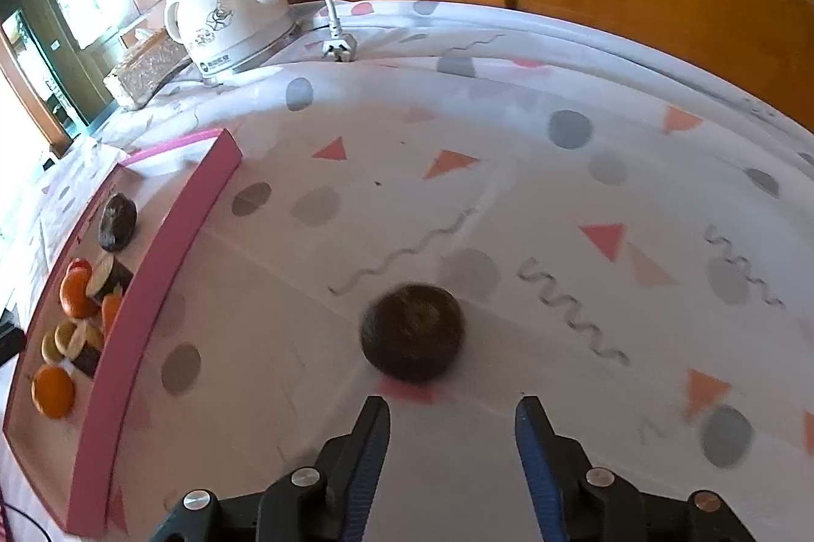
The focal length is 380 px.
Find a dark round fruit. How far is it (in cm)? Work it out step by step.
Pixel: (414, 330)
Opposite edges: (361, 322), (462, 342)
Apparent span = sqrt((462 - 361)**2 + (342 - 322)**2) = 103 px
Physical span ~ 4.3 cm
Distance = focal length * physical span / apparent span = 380 * 4.3 / 103 = 15.9 cm
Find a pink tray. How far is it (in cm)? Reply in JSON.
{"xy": [173, 182], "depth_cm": 24.8}
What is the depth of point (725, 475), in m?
0.124
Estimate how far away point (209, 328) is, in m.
0.178
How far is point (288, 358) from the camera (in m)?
0.168
